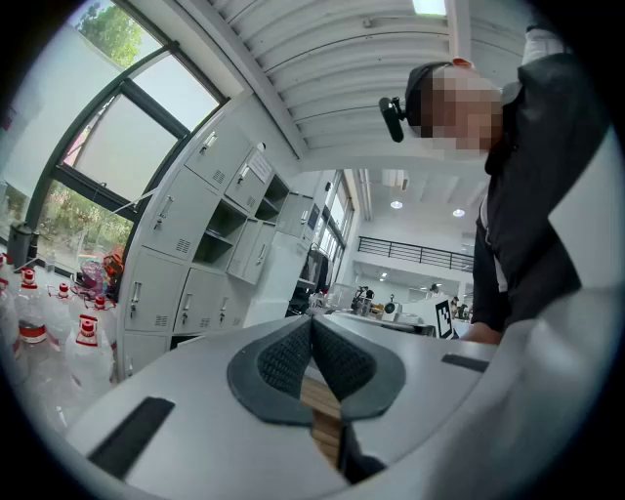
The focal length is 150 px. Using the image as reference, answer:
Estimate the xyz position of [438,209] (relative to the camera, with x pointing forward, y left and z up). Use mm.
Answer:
(4876, -5259, 1542)

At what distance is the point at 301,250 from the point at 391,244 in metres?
4.322

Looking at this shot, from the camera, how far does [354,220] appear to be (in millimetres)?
5364

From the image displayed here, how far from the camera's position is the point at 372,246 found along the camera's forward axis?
18.352ft

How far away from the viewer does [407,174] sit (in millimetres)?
4082

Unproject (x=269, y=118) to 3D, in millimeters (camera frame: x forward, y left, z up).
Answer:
(1457, 531, 1602)

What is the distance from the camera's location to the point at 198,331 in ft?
2.496

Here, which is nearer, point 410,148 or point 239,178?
point 239,178

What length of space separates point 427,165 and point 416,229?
4696 mm

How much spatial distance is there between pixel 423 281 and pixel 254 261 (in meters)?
6.269

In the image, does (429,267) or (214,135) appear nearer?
(214,135)

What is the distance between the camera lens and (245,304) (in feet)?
3.668

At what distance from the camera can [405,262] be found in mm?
5111

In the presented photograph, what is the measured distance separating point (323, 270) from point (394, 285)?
378.3 cm

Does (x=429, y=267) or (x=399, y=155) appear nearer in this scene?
(x=399, y=155)

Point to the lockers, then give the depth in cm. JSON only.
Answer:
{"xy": [186, 234], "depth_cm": 66.6}

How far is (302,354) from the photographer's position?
0.090 meters

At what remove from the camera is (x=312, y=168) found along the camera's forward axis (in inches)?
84.15
